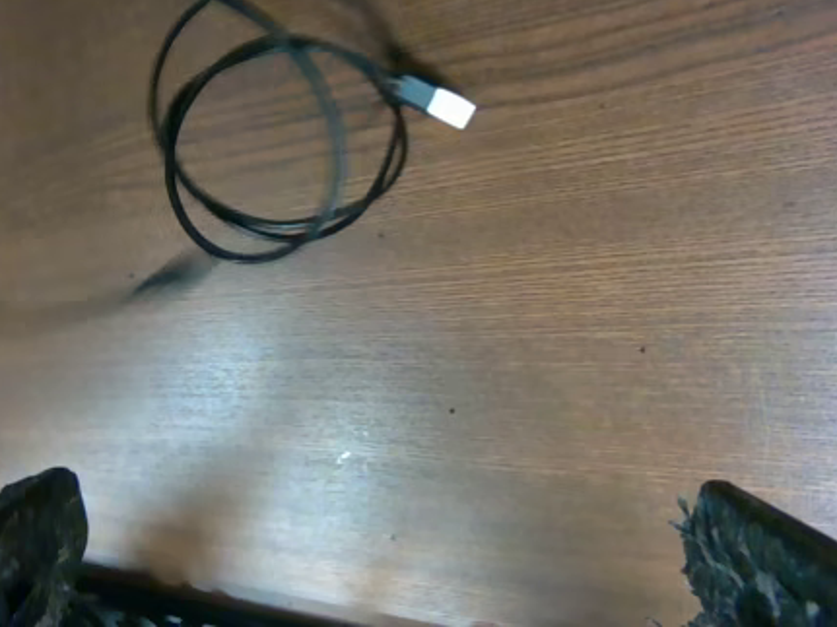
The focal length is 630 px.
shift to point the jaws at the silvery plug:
right by 22 mm, then up by 25 mm
